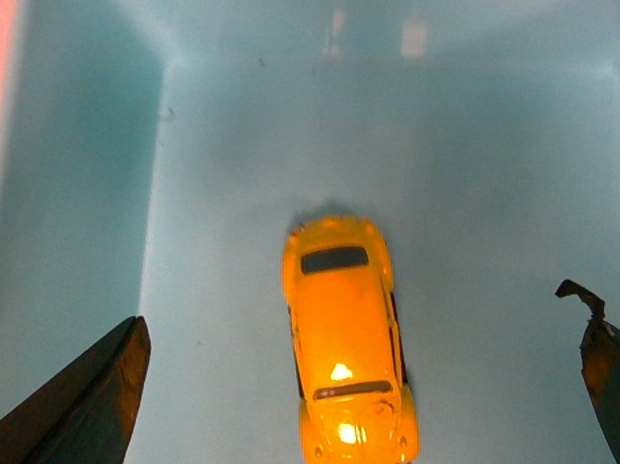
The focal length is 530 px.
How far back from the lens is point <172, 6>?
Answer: The camera is 0.207 m from point <172, 6>.
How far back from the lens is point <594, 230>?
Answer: The camera is 0.231 m from point <594, 230>.
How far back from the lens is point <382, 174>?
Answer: The camera is 0.238 m from point <382, 174>.
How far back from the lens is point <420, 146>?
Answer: The camera is 0.239 m from point <420, 146>.
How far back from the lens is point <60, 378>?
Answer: The camera is 0.082 m from point <60, 378>.
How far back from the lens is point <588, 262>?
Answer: The camera is 0.229 m from point <588, 262>.
